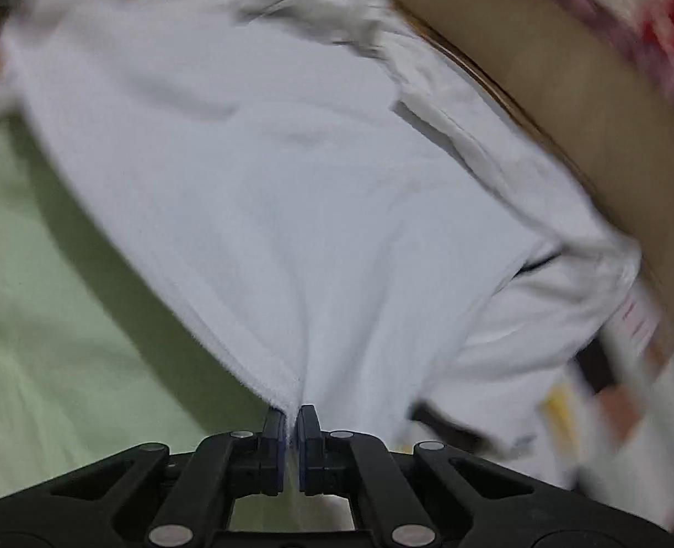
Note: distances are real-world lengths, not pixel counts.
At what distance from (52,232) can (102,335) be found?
9.3cm

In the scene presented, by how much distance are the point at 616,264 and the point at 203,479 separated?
515 mm

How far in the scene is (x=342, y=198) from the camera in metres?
0.328

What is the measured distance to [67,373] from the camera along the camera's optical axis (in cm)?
20.6

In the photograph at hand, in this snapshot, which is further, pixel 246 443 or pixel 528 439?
pixel 528 439

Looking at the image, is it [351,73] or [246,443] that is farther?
[351,73]

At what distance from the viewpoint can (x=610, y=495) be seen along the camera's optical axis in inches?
10.85

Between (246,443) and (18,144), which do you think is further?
(18,144)

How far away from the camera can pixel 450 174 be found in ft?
1.261

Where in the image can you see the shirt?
(297, 206)

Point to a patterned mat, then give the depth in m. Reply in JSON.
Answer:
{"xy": [629, 383], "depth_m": 0.344}

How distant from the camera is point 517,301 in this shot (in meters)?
0.330

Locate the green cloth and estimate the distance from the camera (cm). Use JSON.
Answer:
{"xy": [38, 339], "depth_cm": 20.7}

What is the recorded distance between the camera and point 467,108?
46.4 centimetres

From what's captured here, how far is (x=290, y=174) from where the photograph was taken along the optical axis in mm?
328

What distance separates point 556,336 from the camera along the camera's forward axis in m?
0.326

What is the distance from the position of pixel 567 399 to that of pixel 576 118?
0.384 metres

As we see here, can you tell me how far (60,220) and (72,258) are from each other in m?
0.037

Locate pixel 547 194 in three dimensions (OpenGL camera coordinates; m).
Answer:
(0.242, 0.096, -0.424)

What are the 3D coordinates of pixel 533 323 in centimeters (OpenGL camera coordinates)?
(17.1, -3.8, -32.7)
